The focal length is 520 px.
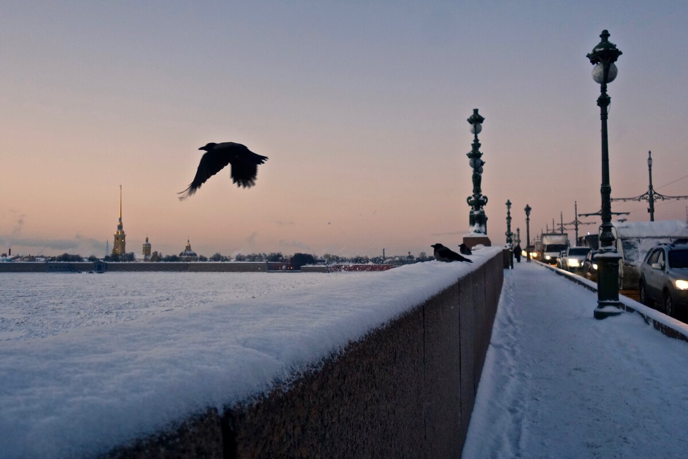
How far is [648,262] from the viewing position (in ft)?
43.9

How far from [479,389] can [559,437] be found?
1.24m

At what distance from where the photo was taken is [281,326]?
60.7 inches

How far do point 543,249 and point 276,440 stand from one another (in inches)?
2323

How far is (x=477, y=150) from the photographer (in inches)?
803

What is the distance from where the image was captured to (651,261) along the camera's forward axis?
43.4ft

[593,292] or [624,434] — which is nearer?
[624,434]

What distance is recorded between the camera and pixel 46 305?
5506 cm

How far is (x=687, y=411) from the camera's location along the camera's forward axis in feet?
16.3

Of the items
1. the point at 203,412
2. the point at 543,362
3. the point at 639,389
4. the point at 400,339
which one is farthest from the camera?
the point at 543,362

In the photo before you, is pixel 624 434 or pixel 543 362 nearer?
pixel 624 434

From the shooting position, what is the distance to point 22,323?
4047cm

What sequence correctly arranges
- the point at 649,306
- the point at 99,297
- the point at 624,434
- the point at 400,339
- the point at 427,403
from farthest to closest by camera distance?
the point at 99,297
the point at 649,306
the point at 624,434
the point at 427,403
the point at 400,339

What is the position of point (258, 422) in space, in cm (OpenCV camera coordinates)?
(-18, 41, 110)

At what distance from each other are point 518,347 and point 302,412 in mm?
7116

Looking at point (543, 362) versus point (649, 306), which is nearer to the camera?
point (543, 362)

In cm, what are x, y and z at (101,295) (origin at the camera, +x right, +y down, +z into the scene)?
(-3217, 879, 6950)

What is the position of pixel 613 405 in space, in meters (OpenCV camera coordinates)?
(2.70, 1.76, 5.24)

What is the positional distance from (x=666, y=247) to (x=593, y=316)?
11.7 feet

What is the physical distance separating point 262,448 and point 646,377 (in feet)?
20.6

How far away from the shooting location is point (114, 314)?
4281 cm

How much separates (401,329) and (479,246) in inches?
531

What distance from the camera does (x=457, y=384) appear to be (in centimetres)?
397
